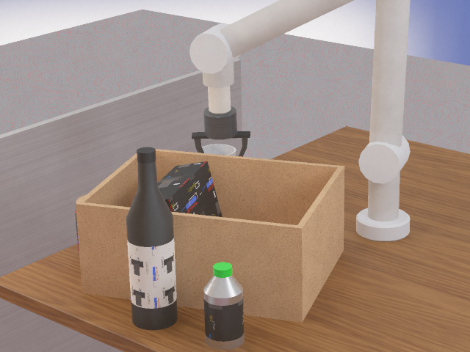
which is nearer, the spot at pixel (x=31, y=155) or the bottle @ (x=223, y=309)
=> the bottle @ (x=223, y=309)
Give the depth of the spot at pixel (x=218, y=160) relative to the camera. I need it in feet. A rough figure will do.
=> 7 ft
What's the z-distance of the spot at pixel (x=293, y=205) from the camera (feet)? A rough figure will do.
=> 7 ft
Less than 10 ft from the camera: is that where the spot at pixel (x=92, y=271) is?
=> yes
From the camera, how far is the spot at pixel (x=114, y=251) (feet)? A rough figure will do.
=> 6 ft
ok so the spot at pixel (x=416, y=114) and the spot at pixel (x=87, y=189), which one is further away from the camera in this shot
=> the spot at pixel (x=416, y=114)
